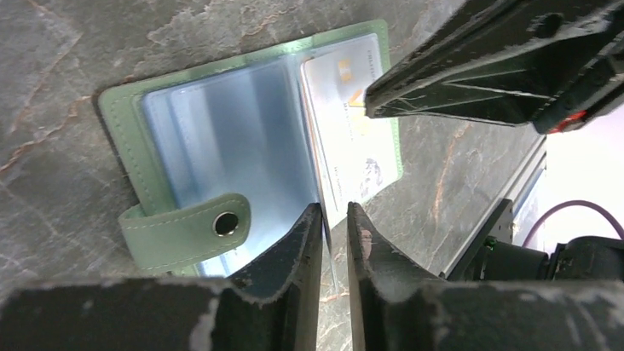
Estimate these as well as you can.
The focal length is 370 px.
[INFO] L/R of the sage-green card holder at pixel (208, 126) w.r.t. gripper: left
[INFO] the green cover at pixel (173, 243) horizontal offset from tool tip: left by 0.054m
